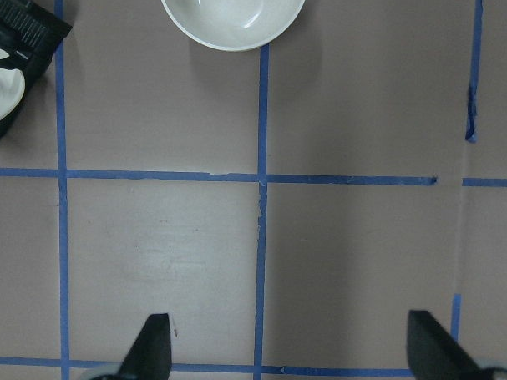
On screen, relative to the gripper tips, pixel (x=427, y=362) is lower.
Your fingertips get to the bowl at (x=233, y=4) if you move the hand 40 mm left, 223 mm up and 302 mm forward.
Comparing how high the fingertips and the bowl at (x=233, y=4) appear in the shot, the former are lower.
